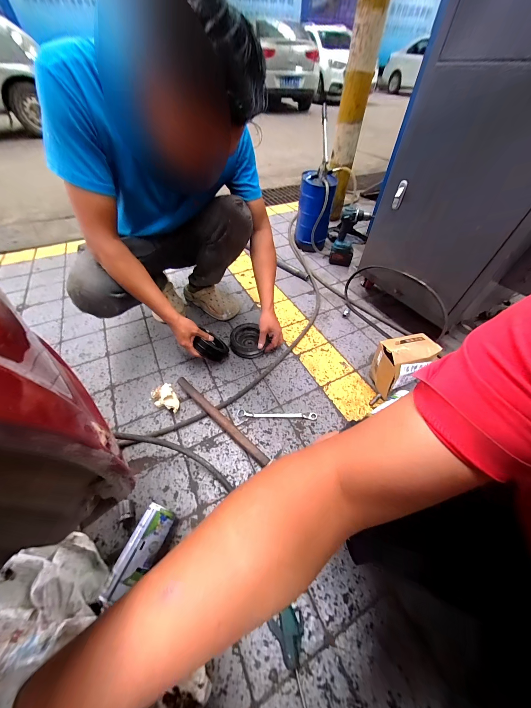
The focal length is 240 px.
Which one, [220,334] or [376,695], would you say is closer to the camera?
[376,695]

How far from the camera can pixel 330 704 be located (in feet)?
1.319

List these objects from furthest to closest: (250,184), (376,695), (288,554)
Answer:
1. (250,184)
2. (376,695)
3. (288,554)

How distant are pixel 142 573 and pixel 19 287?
1.465m

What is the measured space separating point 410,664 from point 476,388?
604 millimetres

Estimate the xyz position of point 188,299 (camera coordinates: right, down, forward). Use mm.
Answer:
(-350, -245, 1075)

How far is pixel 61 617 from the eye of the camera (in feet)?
1.391

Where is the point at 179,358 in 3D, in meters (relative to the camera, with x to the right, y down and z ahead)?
(-0.315, 0.015, 0.872)

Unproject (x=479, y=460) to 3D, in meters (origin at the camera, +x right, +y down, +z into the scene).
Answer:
(0.150, 0.075, 0.166)

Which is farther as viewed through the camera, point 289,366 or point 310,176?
point 310,176

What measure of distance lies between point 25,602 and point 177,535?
0.908 ft

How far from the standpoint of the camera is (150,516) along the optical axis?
0.510 m

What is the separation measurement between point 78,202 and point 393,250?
3.483ft

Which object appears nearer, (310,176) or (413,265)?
(413,265)

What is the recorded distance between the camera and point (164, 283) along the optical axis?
100.8cm

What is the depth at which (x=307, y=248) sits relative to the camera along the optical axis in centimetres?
139.6

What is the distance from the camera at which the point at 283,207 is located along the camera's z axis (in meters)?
1.920

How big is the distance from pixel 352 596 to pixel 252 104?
0.963 metres

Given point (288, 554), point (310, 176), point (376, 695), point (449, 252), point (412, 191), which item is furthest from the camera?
point (310, 176)

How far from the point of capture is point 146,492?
59.1cm

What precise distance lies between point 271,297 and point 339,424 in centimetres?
46.4

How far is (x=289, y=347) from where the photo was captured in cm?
89.9

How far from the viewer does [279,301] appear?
110.4 cm
